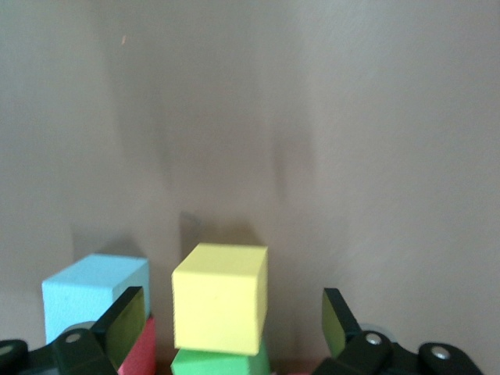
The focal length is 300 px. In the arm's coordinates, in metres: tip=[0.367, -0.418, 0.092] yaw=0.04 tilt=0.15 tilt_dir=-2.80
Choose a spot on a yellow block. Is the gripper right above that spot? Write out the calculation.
Yellow block: pixel (219, 283)
Where the gripper would land: (244, 278)
Offset right in the picture ≈ -0.016 m
Offset up in the picture ≈ -0.002 m
Picture right, in the arm's axes = (cos(yaw), sin(yaw)) = (cos(0.04), sin(0.04)) = (0.999, 0.040)
Picture up, in the arm's axes = (-sin(yaw), cos(yaw)) = (-0.040, 0.999)
Move = offset right × picture right + offset up × picture up = -0.016 × (0.999, 0.040) + (-0.002) × (-0.040, 0.999) = (-0.016, -0.003) m
New position = tip + move = (0.367, -0.418) + (-0.016, -0.003) = (0.351, -0.421) m
Length of the move = √((-0.016)² + (-0.003)²) = 0.016 m
Lined up (within 0.02 m)? 0.016 < 0.02, so yes
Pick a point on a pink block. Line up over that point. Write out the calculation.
Pink block: pixel (139, 362)
Where the gripper would land: (244, 278)
Offset right in the picture ≈ -0.103 m
Offset up in the picture ≈ -0.101 m
Picture right, in the arm's axes = (cos(yaw), sin(yaw)) = (cos(0.04), sin(0.04)) = (0.999, 0.040)
Picture up, in the arm's axes = (-sin(yaw), cos(yaw)) = (-0.040, 0.999)
Move = offset right × picture right + offset up × picture up = -0.103 × (0.999, 0.040) + (-0.101) × (-0.040, 0.999) = (-0.099, -0.105) m
New position = tip + move = (0.367, -0.418) + (-0.099, -0.105) = (0.268, -0.523) m
Length of the move = √((-0.099)² + (-0.105)²) = 0.144 m
Lined up before moving (within 0.02 m)? 0.144 ≥ 0.02, so no
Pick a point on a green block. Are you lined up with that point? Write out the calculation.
Green block: pixel (190, 362)
Where the gripper would land: (244, 278)
Offset right in the picture ≈ -0.038 m
Offset up in the picture ≈ -0.062 m
Picture right, in the arm's axes = (cos(yaw), sin(yaw)) = (cos(0.04), sin(0.04)) = (0.999, 0.040)
Picture up, in the arm's axes = (-sin(yaw), cos(yaw)) = (-0.040, 0.999)
Move = offset right × picture right + offset up × picture up = -0.038 × (0.999, 0.040) + (-0.062) × (-0.040, 0.999) = (-0.035, -0.063) m
New position = tip + move = (0.367, -0.418) + (-0.035, -0.063) = (0.332, -0.481) m
Length of the move = √((-0.035)² + (-0.063)²) = 0.072 m
Lined up (within 0.02 m)? 0.072 ≥ 0.02, so no
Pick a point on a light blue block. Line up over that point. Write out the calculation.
Light blue block: pixel (79, 293)
Where the gripper would land: (244, 278)
Offset right in the picture ≈ -0.129 m
Offset up in the picture ≈ -0.022 m
Picture right, in the arm's axes = (cos(yaw), sin(yaw)) = (cos(0.04), sin(0.04)) = (0.999, 0.040)
Picture up, in the arm's axes = (-sin(yaw), cos(yaw)) = (-0.040, 0.999)
Move = offset right × picture right + offset up × picture up = -0.129 × (0.999, 0.040) + (-0.022) × (-0.040, 0.999) = (-0.128, -0.027) m
New position = tip + move = (0.367, -0.418) + (-0.128, -0.027) = (0.239, -0.445) m
Length of the move = √((-0.128)² + (-0.027)²) = 0.131 m
Lined up before moving (within 0.02 m)? 0.131 ≥ 0.02, so no
